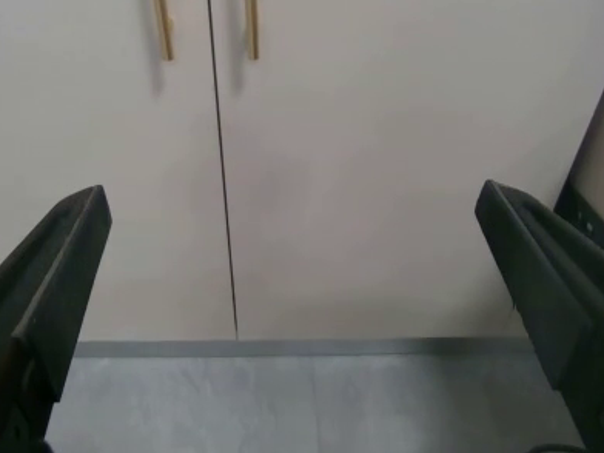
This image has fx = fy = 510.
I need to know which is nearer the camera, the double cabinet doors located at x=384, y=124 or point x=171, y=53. Point x=171, y=53.
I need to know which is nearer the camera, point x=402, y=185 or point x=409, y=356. Point x=402, y=185.
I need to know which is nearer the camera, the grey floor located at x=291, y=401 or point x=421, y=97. Point x=421, y=97.
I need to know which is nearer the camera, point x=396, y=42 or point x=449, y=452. Point x=396, y=42.
